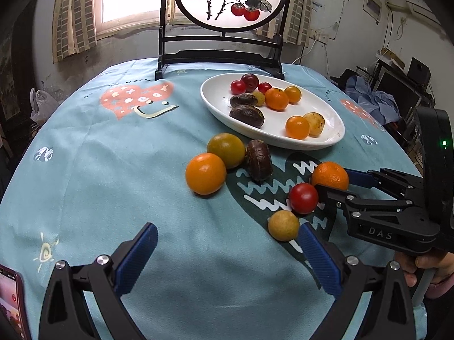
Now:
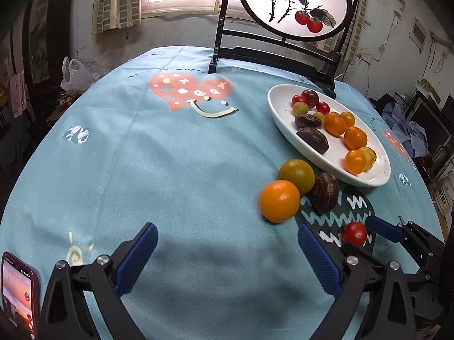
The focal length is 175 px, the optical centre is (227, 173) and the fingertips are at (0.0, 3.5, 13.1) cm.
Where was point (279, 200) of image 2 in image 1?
[201, 171]
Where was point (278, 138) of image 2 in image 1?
[213, 122]
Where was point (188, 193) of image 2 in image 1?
[127, 182]
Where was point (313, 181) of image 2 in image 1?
[243, 151]
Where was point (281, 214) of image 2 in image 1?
[207, 184]
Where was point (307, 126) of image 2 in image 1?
[240, 104]
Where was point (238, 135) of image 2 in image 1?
[174, 126]
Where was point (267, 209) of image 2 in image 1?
[192, 182]
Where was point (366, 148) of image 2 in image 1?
[310, 113]
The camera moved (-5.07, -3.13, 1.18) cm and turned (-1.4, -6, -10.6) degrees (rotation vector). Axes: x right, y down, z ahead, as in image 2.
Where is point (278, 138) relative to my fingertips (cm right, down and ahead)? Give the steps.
Match in image 1: (213, 122)
Lens distortion: small
Without the rotation = (213, 122) rotated by (1.4, 6, 10.6) degrees = (241, 117)
Disparity in x = 241 − 278 = -37 px
Pixels from centre = 241 − 227 = 14 px
Depth = (focal length × move right − pixels from centre × move ahead) ÷ disparity = (175 × (-5.07) − 14 × 1.18) ÷ (-37) = (-887.25 − 16.52) ÷ (-37) = -903.77 ÷ (-37) = 24.4 cm
Right of the camera ≈ 7.4 cm
Down from the camera ≈ -5.2 cm
From the fingertips = (right, down, depth) − fingertips = (7.4, -5.2, 24.4) − (0.0, 3.5, 13.1) = (7.4, -8.7, 11.3) cm
Between the fingers? no
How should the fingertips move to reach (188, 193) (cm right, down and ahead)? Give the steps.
Match in image 1: (127, 182)
Lens distortion: too large to triangulate
Estimated depth ≈ 16.0 cm
Right of the camera ≈ -3.7 cm
Down from the camera ≈ 1.9 cm
From the fingertips = (right, down, depth) − fingertips = (-3.7, 1.9, 16.0) − (0.0, 3.5, 13.1) = (-3.7, -1.6, 2.9) cm
Between the fingers? no
